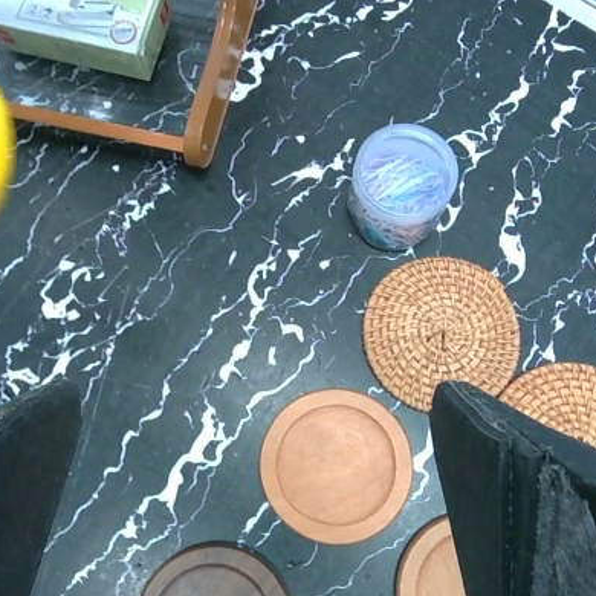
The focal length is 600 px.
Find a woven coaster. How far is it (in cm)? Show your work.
Position in the image: (440, 318)
Endpoints: (365, 350), (513, 313)
Span in pixels = sqrt((513 - 365)^2 + (350 - 313)^2) = 153 px
Physical span ≈ 9.5 cm
Depth = focal length * physical span / span in pixels = 600 * 9.5 / 153 = 37.3 cm
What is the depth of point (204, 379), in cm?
37.1
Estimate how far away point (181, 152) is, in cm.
37.6
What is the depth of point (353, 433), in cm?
35.6
